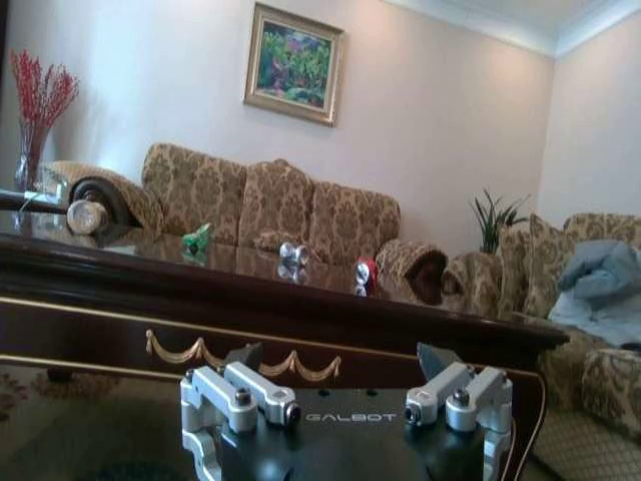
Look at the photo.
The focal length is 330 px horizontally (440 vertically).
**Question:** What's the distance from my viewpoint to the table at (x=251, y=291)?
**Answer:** About 2.5 ft

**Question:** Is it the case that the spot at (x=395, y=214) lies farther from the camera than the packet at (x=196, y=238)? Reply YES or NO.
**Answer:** YES

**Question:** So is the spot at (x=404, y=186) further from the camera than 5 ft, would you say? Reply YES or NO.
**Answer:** YES

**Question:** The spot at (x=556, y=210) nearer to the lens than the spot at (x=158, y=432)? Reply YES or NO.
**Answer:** NO

